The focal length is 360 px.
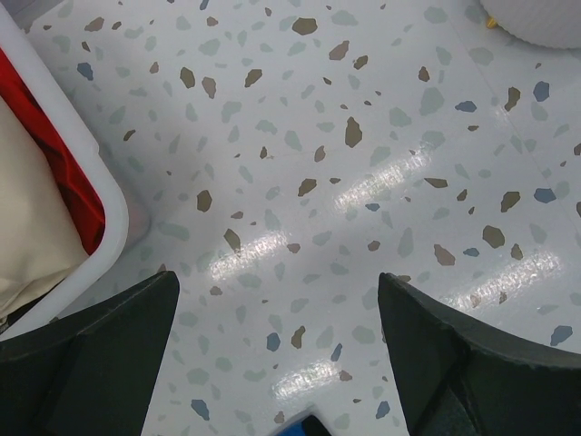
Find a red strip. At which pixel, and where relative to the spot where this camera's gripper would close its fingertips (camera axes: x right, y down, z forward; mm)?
(68, 182), offset (-136, -49, 74)

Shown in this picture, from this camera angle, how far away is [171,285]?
0.455 ft

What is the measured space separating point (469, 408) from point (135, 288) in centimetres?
10.2

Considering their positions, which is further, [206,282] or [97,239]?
[206,282]

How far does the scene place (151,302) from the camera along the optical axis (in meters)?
0.119

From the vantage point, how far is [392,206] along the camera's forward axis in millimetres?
288

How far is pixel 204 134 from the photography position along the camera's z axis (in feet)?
1.026

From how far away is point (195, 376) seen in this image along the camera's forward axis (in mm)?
309

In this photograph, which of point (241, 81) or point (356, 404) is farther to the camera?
point (241, 81)

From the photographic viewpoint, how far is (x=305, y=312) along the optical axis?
0.973 feet

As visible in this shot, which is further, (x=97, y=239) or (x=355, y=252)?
(x=355, y=252)

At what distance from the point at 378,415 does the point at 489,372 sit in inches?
10.11

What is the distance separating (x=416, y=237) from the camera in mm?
285

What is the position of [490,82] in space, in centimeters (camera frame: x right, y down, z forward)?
(15.5, -11.1, 27.9)

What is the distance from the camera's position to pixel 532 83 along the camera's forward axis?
275 millimetres

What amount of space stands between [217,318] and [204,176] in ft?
0.408

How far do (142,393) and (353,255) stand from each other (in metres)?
0.206

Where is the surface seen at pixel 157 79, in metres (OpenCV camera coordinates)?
(-0.127, -0.129, 0.321)
